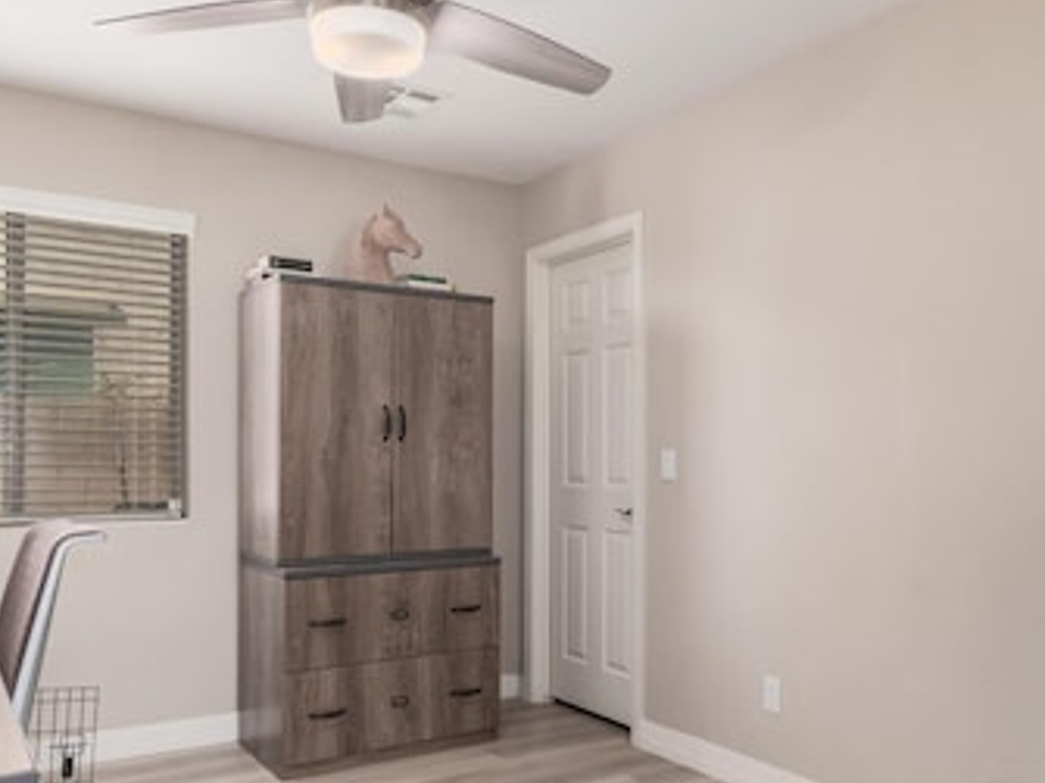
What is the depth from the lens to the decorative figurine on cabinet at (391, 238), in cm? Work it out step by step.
Edges: (351, 274), (407, 224)
Actual span parallel to the image plane ≈ 30.2 cm
Span in pixels = √((407 - 351)² + (274 - 224)²) = 75 px
Focal length ≈ 930 px
Distance = focal length · actual span / span in pixels = 930 · 30.2 / 75 = 374.5 cm
